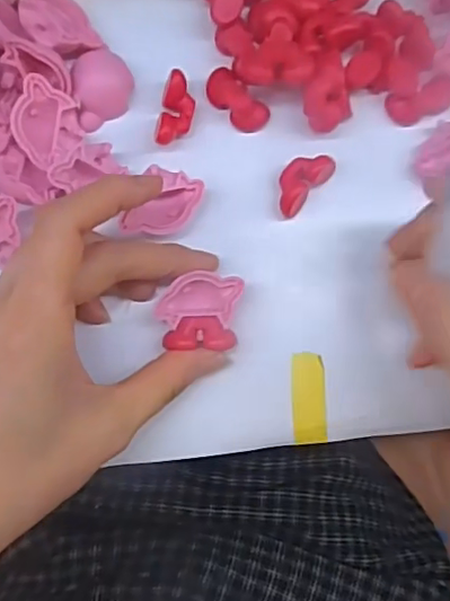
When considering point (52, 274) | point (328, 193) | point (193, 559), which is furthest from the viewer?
point (193, 559)

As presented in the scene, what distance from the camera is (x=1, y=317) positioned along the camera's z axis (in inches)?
8.55

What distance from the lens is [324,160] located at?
0.919ft

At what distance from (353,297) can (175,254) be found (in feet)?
0.278

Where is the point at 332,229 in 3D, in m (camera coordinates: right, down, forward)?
(0.049, -0.032, 0.289)

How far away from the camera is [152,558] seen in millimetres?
376

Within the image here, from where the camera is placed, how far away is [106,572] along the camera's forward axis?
15.15 inches

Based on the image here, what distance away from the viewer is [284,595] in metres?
0.366

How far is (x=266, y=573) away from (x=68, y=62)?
0.295 m

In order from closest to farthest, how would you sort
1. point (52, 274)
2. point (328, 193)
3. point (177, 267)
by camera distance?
point (52, 274) < point (177, 267) < point (328, 193)

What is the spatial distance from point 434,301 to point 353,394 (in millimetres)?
67

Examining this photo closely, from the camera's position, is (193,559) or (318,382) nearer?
(318,382)

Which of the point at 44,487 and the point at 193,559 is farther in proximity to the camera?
the point at 193,559

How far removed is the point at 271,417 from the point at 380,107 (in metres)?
0.149

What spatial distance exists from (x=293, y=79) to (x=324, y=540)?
0.266 metres

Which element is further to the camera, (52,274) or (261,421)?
(261,421)

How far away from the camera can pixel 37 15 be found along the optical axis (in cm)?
26.7

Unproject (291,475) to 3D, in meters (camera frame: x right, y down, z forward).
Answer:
(0.042, 0.110, 0.394)

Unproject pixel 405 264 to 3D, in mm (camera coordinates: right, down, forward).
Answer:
(70, -14, 247)

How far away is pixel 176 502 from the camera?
384mm

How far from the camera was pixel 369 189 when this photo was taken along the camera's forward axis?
292mm

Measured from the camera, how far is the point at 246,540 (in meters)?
0.386

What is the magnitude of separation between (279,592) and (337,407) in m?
0.150
